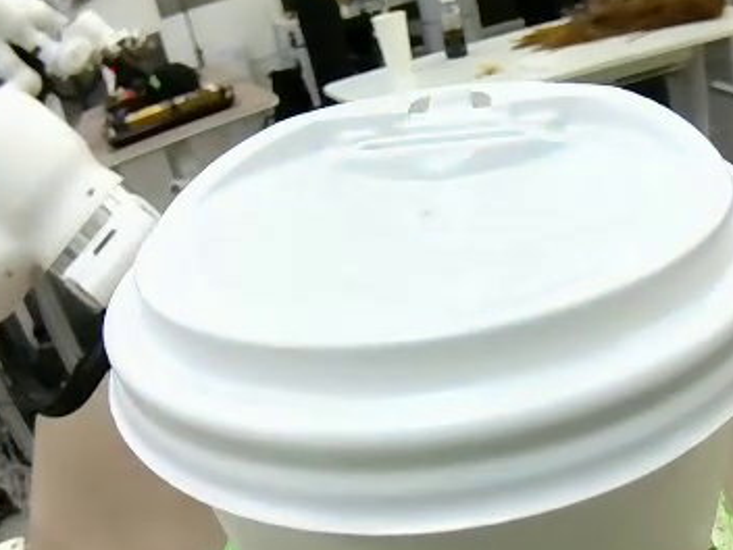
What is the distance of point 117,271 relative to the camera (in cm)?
46.6

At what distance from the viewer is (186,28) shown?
5733 millimetres

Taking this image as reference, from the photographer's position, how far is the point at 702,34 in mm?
1729

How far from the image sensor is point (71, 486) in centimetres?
74.2

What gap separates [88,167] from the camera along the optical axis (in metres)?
0.508

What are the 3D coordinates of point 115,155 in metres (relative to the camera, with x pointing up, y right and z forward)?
(0.320, -0.676, 1.953)

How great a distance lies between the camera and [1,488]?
2266mm

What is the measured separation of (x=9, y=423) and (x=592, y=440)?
248.1cm

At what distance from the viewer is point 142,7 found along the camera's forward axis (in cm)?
556.2

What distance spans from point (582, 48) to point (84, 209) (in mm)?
1572

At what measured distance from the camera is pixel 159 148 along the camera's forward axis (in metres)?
1.943

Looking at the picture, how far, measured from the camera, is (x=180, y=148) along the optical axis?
6.479ft

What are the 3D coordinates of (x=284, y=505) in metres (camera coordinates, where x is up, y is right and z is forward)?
(-0.022, -0.008, 0.070)

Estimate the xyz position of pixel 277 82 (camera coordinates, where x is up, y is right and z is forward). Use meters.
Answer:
(1.312, -0.617, 5.073)
